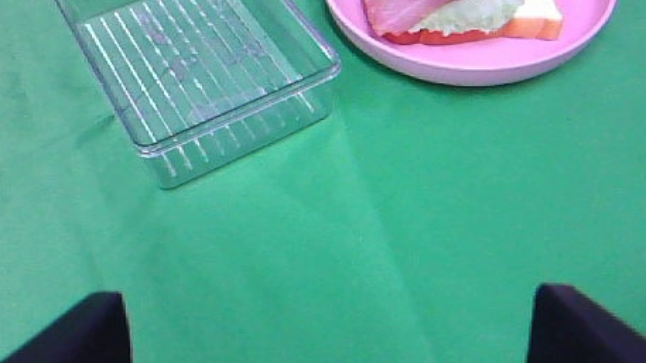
- The sandwich @ [419, 0] is the target. How far do I shift sideways and vertically to align? Reply in plain English.
- 7.0 centimeters right and 0.0 centimeters up to line up with the sandwich @ [419, 0].
- Robot, how far forward along the gripper's pointing direction is the sandwich @ [419, 0] from your fingertips? Tell me briefly.
- Around 38.8 centimeters forward.
